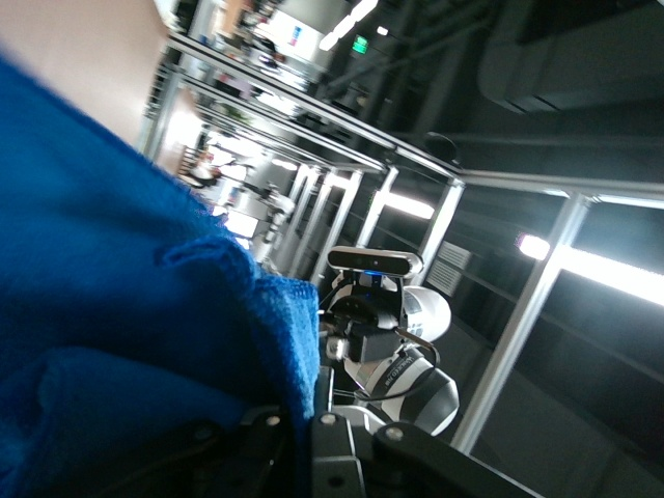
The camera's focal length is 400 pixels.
In terms of distance from the camera, does the spot at pixel (x=25, y=281) exceed the spot at pixel (x=109, y=418)?
(1) No
(2) Yes
=> 2
distance camera the towel @ (x=114, y=342)
(1) 1259 millimetres
(2) 603 millimetres
(3) 289 millimetres
(4) 139 millimetres
=> 4
What depth would a depth sensor at the camera report for the spot at pixel (x=109, y=466)?
(1) 61 millimetres
(2) 96 millimetres
=> 2
How far back from the lens is the spot at pixel (x=148, y=266)?
(1) 142 millimetres
(2) 50 millimetres
(3) 85 millimetres
=> 1
Work out how far the spot at pixel (x=54, y=164) is from the camera's viewpoint.
(1) 141 millimetres
(2) 37 millimetres
(3) 72 millimetres
=> 1
What is the distance between the camera and the spot at pixel (x=39, y=104)?
(1) 137 millimetres
(2) 75 millimetres
=> 1
Distance between the spot at pixel (x=109, y=466) and the towel @ (x=114, y=342) please
(1) 26 millimetres
(2) 52 millimetres
=> 2
In this picture, how far from the camera is the spot at pixel (x=68, y=316)?
(1) 352 millimetres
(2) 221 millimetres
(3) 139 millimetres
(4) 87 millimetres
=> 3
